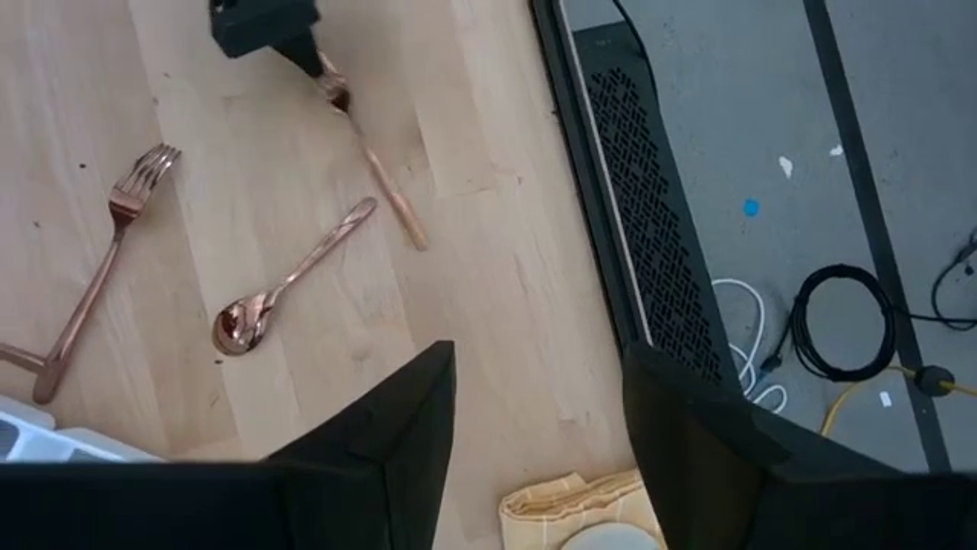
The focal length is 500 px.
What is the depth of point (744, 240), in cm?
138.2
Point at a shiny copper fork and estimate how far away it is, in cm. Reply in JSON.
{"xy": [130, 193], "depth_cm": 34.5}
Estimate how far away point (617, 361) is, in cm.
40.8
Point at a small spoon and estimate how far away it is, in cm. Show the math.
Pixel: (241, 318)
Opposite edges: (218, 348), (369, 197)
Size in the image = √((369 − 218)² + (348 − 197)²) = 214 px
Physical size ≈ 15.9 cm
Depth = focal length × physical size / size in the image = 500 × 15.9 / 214 = 37.1 cm
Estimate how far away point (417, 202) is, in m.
0.391
